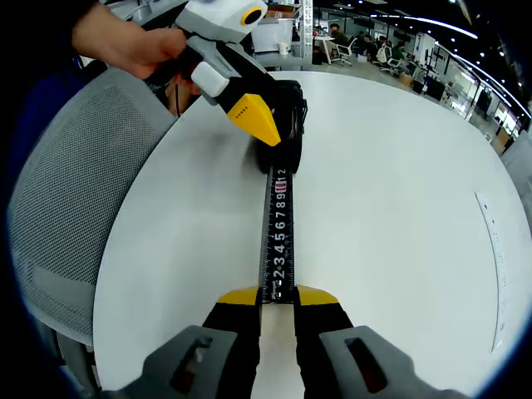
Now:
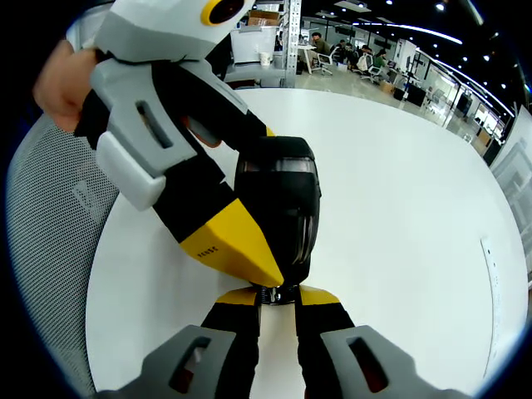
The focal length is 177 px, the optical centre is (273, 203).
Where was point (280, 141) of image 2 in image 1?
[285, 80]
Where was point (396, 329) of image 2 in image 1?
[386, 229]
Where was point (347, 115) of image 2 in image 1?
[351, 90]
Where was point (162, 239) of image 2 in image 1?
[201, 158]
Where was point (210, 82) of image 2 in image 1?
[243, 55]
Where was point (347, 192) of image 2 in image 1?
[342, 133]
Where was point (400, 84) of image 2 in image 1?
[419, 77]
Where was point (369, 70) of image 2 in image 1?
[388, 62]
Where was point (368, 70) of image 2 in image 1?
[387, 62]
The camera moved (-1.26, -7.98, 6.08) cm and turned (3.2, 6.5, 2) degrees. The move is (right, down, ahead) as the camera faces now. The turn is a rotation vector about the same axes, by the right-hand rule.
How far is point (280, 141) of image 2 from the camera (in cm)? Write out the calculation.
Match in image 1: (285, 80)
Lens distortion: too large to triangulate
Depth by eye ~ 8.7 cm
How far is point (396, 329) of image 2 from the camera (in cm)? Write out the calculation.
Match in image 1: (386, 229)
Lens distortion: too large to triangulate
Depth by eye ~ 9.5 cm
